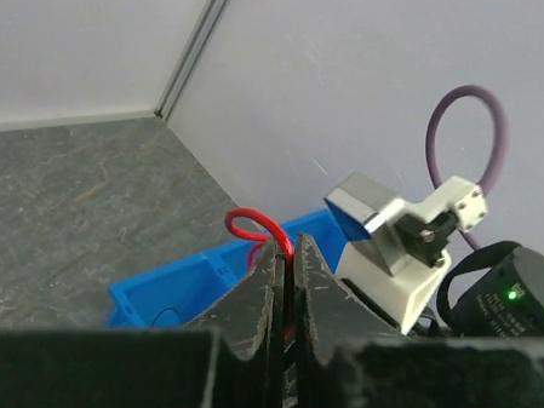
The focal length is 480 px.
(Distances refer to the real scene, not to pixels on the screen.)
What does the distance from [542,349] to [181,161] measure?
3.102ft

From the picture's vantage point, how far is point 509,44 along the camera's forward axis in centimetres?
65.0

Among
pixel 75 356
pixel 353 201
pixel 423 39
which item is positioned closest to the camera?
pixel 75 356

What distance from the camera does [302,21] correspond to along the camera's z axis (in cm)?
83.2

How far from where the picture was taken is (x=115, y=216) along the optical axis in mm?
767

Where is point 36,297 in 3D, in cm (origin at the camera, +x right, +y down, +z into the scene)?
(-29.3, 11.6, 61.0)

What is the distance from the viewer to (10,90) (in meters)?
0.761

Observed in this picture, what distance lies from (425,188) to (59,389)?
0.782 m

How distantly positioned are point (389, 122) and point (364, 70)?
0.098 m

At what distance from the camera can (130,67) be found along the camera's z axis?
35.61 inches

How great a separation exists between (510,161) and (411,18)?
0.268 metres

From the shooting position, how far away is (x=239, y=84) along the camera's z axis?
0.942m

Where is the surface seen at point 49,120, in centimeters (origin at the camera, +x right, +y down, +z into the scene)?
(-38.8, -14.6, 84.1)

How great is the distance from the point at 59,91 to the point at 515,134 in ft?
2.447

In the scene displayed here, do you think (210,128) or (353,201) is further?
(210,128)

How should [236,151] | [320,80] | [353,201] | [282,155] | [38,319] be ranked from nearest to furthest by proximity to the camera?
1. [353,201]
2. [38,319]
3. [320,80]
4. [282,155]
5. [236,151]

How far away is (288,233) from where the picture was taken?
0.788 metres

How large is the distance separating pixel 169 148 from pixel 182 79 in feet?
0.524

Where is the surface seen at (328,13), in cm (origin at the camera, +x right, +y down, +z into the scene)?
(9.8, -32.7, 79.9)

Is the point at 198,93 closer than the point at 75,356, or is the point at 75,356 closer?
the point at 75,356

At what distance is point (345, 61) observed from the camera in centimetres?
80.1

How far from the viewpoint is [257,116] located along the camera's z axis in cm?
93.3

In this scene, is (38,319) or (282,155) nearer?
(38,319)
